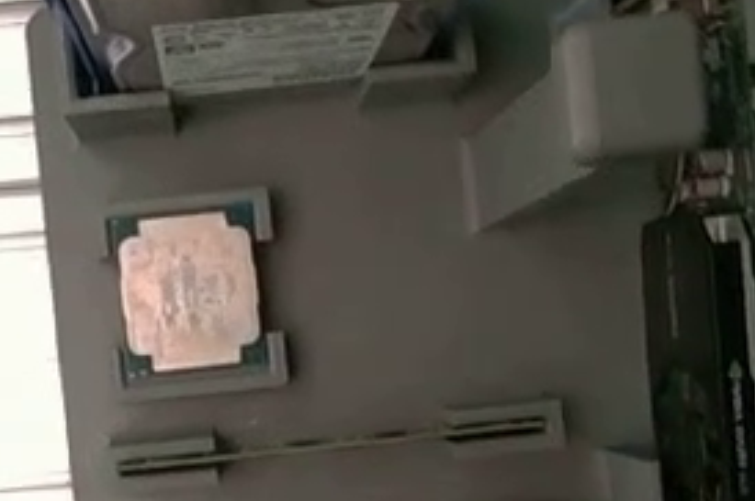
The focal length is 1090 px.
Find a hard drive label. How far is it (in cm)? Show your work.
Pixel: (312, 45)
Edges: (158, 62), (380, 39)
Size in pixels = √((380 - 158)² + (62 - 39)²) = 223 px
Physical size ≈ 6.2 cm
Depth = focal length · physical size / size in pixels = 1090 · 6.2 / 223 = 30.3 cm
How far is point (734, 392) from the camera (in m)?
0.292
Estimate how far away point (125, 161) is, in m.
0.364
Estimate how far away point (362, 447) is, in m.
0.363
